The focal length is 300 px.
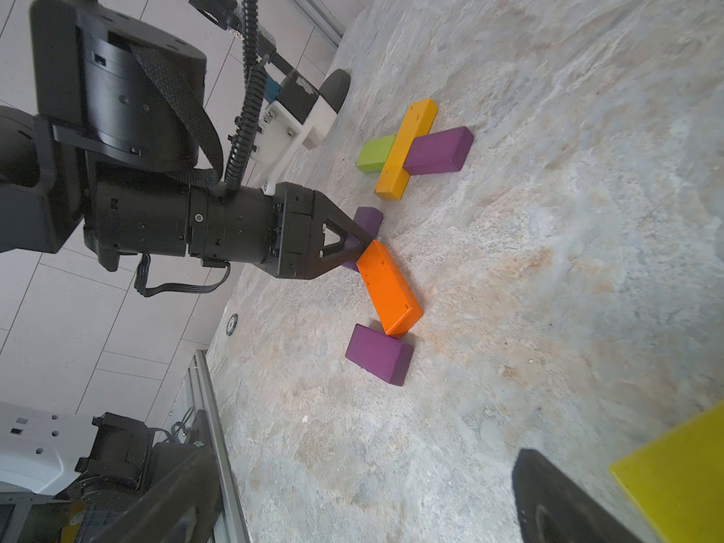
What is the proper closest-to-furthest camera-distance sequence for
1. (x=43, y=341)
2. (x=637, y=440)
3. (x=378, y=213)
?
(x=637, y=440) → (x=378, y=213) → (x=43, y=341)

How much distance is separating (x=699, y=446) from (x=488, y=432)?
8.3cm

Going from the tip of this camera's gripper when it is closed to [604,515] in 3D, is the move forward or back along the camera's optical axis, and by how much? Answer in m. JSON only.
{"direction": "back", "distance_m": 0.029}

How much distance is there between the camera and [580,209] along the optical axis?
0.17 meters

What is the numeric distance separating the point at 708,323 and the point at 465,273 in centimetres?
11.7

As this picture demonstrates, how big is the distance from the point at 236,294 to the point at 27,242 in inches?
17.80

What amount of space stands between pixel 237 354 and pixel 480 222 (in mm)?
437

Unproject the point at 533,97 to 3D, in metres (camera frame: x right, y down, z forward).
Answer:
(0.124, -0.117, 0.224)

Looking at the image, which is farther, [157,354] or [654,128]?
[157,354]

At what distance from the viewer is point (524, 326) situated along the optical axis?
0.17m

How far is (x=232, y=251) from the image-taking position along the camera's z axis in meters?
0.24

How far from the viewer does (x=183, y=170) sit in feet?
0.67

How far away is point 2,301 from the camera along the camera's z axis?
54.3 centimetres

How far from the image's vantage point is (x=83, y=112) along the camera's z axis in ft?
0.56

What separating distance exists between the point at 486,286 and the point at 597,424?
0.292 ft

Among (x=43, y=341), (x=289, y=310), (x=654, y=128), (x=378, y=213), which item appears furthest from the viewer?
(x=43, y=341)

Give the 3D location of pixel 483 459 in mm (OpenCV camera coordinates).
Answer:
(67, 96, 160)

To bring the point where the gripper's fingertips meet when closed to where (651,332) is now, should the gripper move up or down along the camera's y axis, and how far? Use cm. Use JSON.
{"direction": "up", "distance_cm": 3.1}

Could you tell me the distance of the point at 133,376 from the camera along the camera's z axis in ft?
2.18

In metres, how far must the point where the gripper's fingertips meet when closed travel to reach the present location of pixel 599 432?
0.11

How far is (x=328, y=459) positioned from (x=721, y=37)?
338mm

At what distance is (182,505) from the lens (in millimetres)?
72

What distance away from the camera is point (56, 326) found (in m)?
0.58

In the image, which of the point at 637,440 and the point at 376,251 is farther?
the point at 376,251

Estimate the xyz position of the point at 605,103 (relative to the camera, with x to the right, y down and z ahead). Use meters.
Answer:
(0.143, -0.091, 0.182)

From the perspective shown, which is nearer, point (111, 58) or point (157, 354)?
point (111, 58)

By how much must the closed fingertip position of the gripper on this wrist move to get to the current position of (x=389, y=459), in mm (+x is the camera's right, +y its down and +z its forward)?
(18, 67, 114)
